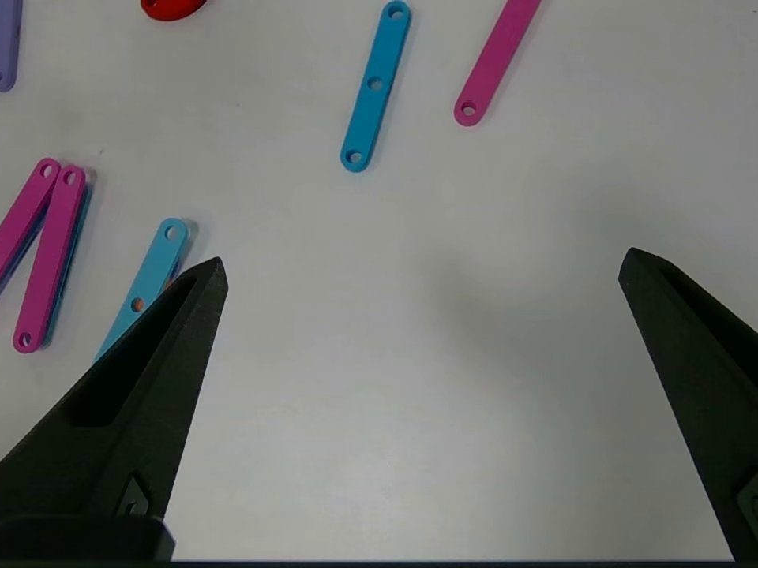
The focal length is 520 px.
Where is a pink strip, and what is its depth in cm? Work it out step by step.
Position in the image: (69, 190)
Opposite edges: (26, 352), (76, 166)
Span in pixels = √((76 − 26)² + (352 − 166)²) = 193 px
Actual span ≈ 12.8 cm
Depth = focal length × actual span / span in pixels = 520 × 12.8 / 193 = 34.5 cm
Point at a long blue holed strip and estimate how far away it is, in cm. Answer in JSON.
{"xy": [361, 144], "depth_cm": 31.9}
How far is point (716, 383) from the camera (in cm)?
9.1
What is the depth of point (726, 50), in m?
0.298
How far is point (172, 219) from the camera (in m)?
0.327
